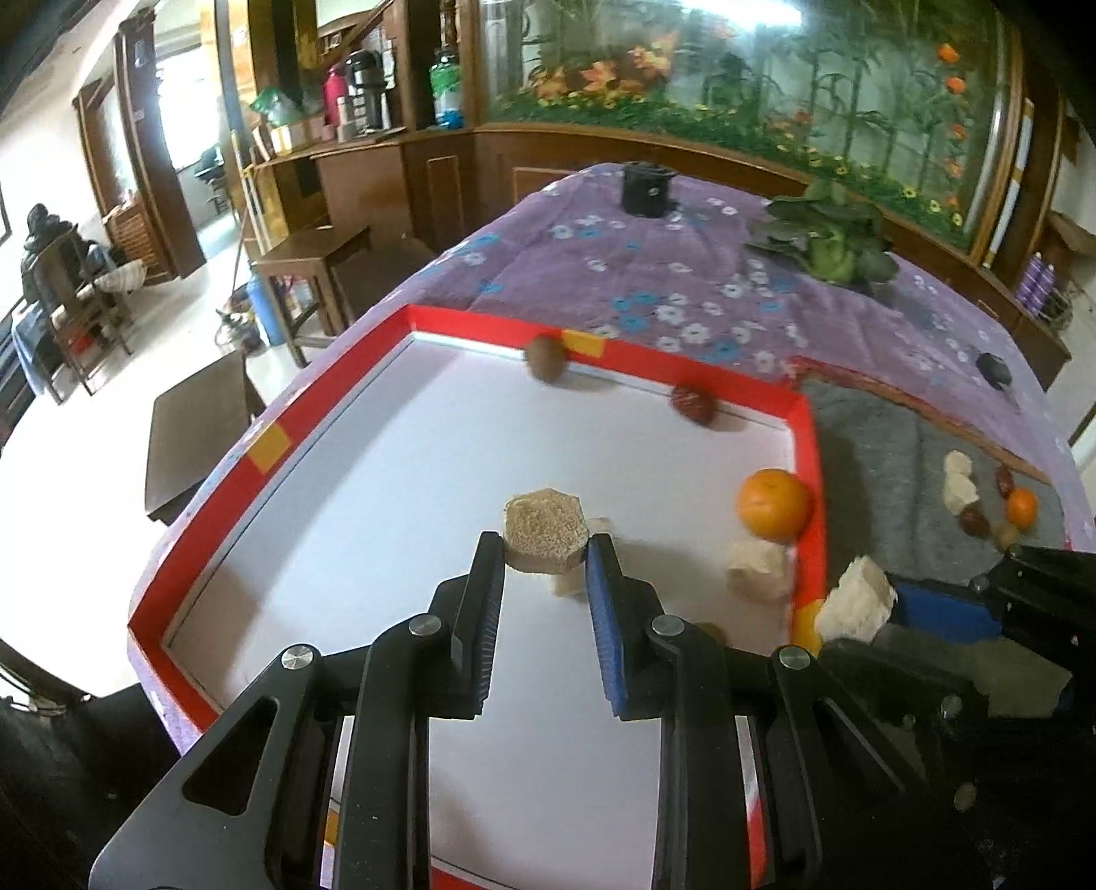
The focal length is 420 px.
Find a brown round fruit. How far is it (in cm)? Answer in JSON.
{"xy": [546, 357], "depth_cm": 23.2}
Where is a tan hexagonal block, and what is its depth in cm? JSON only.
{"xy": [544, 527], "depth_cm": 11.9}
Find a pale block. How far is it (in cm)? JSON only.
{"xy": [757, 568], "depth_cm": 14.0}
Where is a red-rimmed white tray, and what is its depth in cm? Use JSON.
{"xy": [271, 446], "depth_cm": 18.5}
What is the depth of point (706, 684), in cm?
6.1
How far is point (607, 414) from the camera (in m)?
0.227
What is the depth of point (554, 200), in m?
0.446
